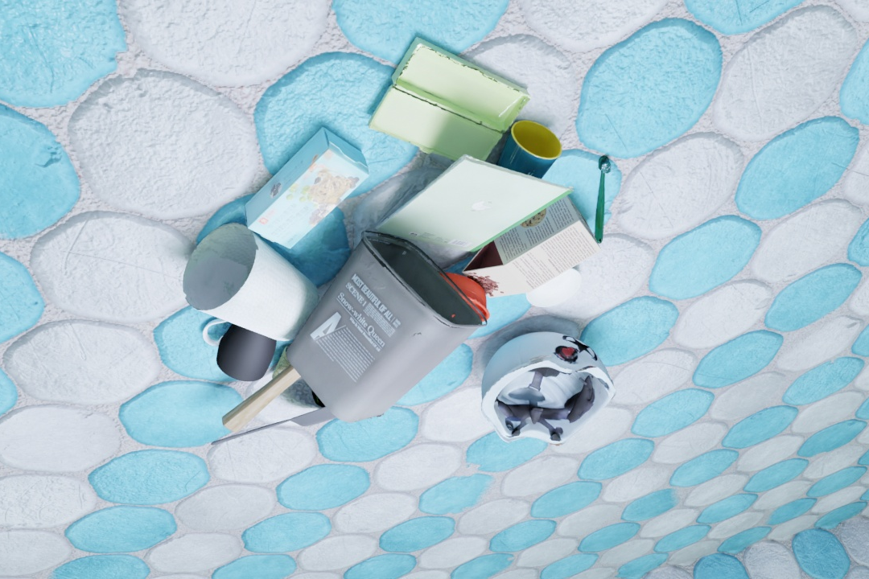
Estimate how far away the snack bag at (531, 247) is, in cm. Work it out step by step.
Opposite edges: (464, 275), (575, 206)
Physical size parallel to the image plane: about 21.4 cm
Apparent size = sqrt((575 - 464)^2 + (275 - 206)^2) = 131 px
Focal length: about 740 px
Depth = focal length * physical size / apparent size = 740 * 21.4 / 131 = 120.9 cm
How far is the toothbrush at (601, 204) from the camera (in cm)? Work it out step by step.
Opposite edges: (605, 154), (600, 242)
Physical size parallel to the image plane: about 14.4 cm
Apparent size = sqrt((605 - 600)^2 + (242 - 154)^2) = 88 px
Depth = focal length * physical size / apparent size = 740 * 14.4 / 88 = 121.1 cm
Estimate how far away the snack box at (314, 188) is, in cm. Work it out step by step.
Opposite edges: (260, 236), (352, 145)
Physical size parallel to the image plane: about 17.6 cm
Apparent size = sqrt((352 - 260)^2 + (236 - 145)^2) = 129 px
Depth = focal length * physical size / apparent size = 740 * 17.6 / 129 = 101.0 cm
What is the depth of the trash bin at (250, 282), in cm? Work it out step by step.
Opposite edges: (194, 248), (300, 327)
Physical size parallel to the image plane: about 19.3 cm
Apparent size = sqrt((300 - 194)^2 + (327 - 248)^2) = 132 px
Depth = focal length * physical size / apparent size = 740 * 19.3 / 132 = 108.2 cm
